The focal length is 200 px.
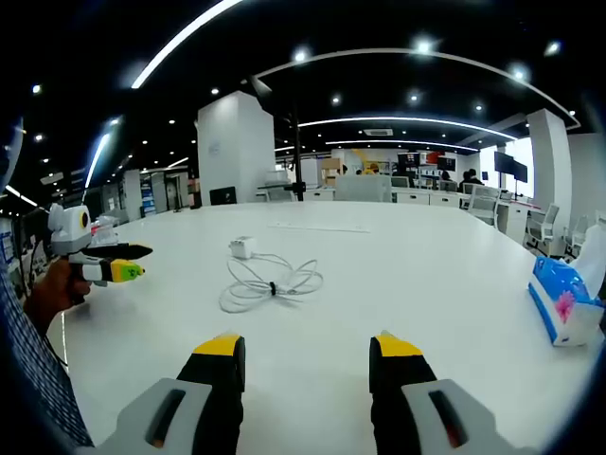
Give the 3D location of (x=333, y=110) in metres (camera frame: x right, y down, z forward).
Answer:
(0.670, -3.123, 4.070)

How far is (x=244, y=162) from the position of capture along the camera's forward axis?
2.77 meters

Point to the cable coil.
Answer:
[273, 283]

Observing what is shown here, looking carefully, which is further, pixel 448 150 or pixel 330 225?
pixel 448 150

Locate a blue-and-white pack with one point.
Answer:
(564,301)

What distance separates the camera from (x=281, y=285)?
0.26 m

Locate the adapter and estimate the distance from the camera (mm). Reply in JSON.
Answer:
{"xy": [242, 248], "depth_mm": 344}

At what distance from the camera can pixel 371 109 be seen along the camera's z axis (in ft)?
12.70

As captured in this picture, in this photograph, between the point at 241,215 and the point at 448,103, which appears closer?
the point at 241,215

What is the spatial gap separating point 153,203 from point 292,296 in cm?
662.2

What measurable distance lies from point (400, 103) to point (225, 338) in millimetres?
4969

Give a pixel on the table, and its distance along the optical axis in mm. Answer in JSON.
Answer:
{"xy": [454, 275], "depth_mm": 236}

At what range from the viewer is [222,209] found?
1.14m

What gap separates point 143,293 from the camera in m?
0.23

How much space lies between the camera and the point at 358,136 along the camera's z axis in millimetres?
5162

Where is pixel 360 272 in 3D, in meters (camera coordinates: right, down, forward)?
(0.079, 0.047, 0.281)

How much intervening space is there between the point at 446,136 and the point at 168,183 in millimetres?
8885

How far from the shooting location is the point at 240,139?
260.3 centimetres

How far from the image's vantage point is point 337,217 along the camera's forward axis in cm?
67.8

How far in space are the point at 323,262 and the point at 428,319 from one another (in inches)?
7.61

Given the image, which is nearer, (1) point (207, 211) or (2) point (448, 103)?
(1) point (207, 211)
